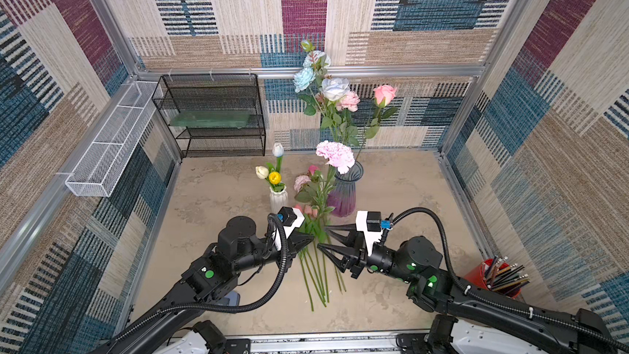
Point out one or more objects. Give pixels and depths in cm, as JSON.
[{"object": "yellow tulip", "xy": [275, 177], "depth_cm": 73.7}, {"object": "pale white tulip back", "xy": [278, 150], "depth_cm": 81.4}, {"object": "green pad on shelf", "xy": [184, 118], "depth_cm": 100.1}, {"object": "black mesh shelf rack", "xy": [204, 113], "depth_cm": 108.8}]
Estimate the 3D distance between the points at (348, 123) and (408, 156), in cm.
52.4
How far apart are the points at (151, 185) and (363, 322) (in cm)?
88.6
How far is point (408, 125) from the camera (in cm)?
118.3
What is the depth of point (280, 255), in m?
0.594
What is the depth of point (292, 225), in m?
0.575
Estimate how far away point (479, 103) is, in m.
1.030
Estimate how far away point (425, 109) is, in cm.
112.2
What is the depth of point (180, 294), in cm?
49.7
